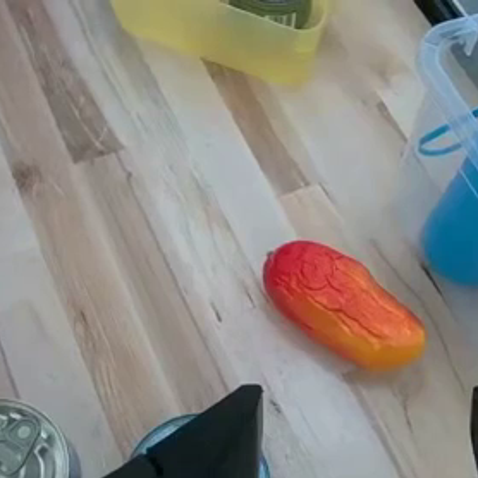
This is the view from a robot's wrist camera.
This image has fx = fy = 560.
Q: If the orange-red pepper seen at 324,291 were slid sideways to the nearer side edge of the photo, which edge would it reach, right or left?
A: Right
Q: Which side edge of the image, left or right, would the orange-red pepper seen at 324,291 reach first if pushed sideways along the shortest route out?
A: Right
